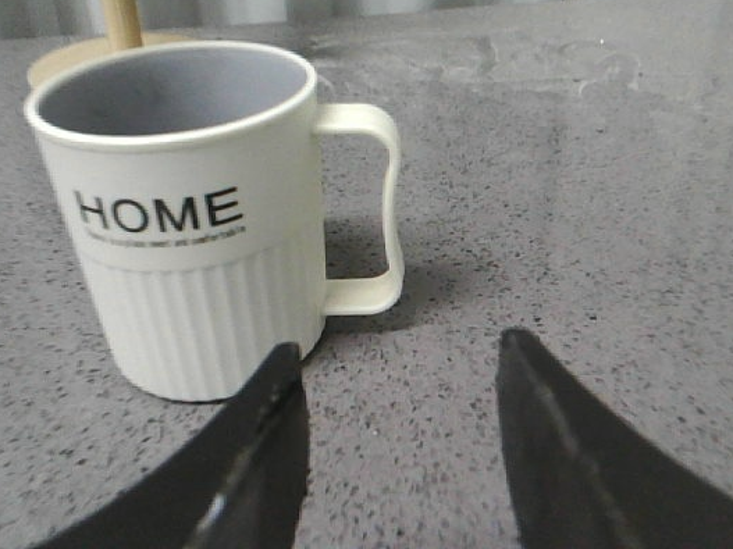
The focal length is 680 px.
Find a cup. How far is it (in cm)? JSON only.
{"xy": [178, 146], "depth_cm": 17.6}
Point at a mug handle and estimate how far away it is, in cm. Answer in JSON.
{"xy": [352, 295], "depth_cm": 25.0}
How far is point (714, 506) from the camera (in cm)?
6.6
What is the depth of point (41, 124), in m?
0.18
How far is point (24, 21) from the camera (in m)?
0.61
